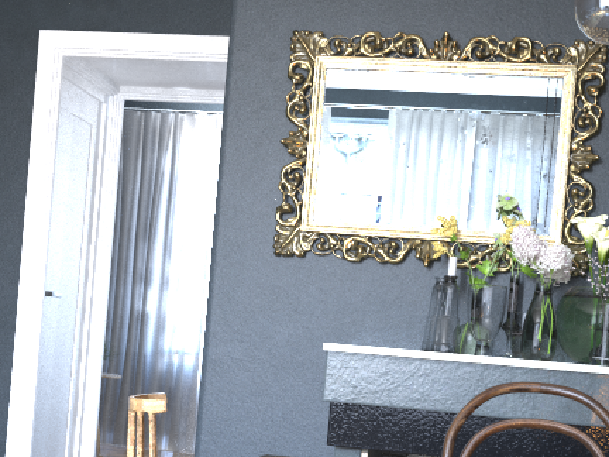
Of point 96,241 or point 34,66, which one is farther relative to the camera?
point 96,241

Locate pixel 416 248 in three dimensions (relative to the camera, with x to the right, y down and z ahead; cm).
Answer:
(37, 7, 422)

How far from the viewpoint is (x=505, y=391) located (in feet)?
9.20

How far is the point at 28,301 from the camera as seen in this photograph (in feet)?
18.4

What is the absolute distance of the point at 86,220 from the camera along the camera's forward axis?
641cm

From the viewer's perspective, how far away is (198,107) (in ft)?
34.7

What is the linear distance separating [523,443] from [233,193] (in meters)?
1.40

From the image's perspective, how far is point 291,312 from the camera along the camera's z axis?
14.1 ft

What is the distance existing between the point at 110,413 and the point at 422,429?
6962 millimetres

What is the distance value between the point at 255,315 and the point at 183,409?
6.01 metres

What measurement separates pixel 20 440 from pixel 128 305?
15.6ft

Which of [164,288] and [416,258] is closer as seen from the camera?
[416,258]

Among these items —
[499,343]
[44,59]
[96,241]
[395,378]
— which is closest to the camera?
[395,378]

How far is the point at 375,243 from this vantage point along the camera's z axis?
169 inches

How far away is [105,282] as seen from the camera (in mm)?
6562

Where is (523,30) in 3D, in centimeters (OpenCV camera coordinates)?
(72, -65, 428)

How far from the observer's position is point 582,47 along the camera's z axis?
166 inches

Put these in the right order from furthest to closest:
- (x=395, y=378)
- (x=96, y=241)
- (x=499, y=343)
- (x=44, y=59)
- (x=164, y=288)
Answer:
(x=164, y=288)
(x=96, y=241)
(x=44, y=59)
(x=499, y=343)
(x=395, y=378)

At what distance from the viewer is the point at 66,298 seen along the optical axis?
6.20m

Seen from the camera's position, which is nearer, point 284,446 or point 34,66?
point 284,446

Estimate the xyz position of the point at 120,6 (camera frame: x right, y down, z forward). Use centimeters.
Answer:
(-83, -99, 572)

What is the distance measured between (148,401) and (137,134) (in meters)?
8.58

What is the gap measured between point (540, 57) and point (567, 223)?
0.56 m
